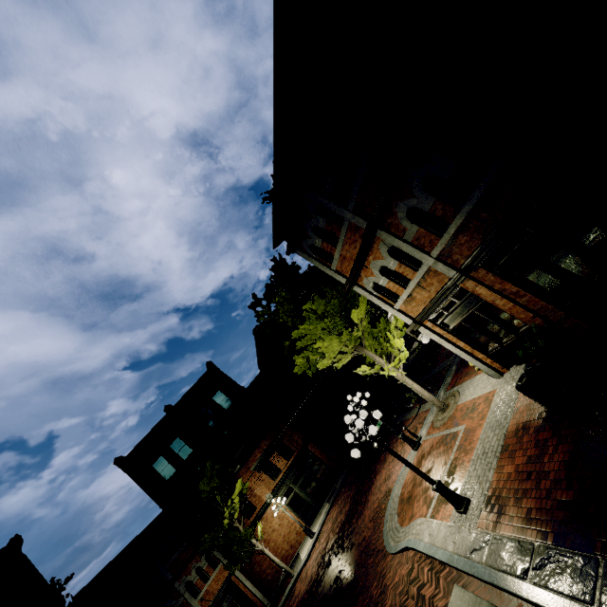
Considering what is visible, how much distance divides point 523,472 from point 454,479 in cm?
286

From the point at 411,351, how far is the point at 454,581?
2627 centimetres

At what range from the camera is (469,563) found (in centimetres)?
652

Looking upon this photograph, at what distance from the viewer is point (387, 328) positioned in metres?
15.0

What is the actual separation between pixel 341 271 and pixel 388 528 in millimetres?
9858

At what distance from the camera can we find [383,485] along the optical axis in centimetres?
1497

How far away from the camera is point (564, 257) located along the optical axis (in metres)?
6.95

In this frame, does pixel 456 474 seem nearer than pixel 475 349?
Yes

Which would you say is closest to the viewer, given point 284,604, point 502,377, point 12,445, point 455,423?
point 502,377

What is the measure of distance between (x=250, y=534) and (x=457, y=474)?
56.4ft

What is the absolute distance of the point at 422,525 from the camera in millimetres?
9148

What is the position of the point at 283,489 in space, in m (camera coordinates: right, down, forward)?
(-1.66, 15.18, 24.72)

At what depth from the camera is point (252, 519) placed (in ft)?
77.5

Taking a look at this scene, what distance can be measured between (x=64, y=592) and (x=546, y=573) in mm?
106458

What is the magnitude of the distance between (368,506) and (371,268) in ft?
40.0

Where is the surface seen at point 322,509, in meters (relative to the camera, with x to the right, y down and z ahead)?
(1.52, 16.11, 23.70)

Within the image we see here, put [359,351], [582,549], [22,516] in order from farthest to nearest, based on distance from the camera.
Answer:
[22,516]
[359,351]
[582,549]

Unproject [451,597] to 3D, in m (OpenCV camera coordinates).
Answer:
(3.22, 6.38, 6.57)

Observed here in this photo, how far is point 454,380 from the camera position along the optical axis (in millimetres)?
14383

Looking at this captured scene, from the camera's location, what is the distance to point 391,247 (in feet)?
31.7

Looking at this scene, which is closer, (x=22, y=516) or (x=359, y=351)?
(x=359, y=351)

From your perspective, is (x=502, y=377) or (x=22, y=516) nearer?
(x=502, y=377)

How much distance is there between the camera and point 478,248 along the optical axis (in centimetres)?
753
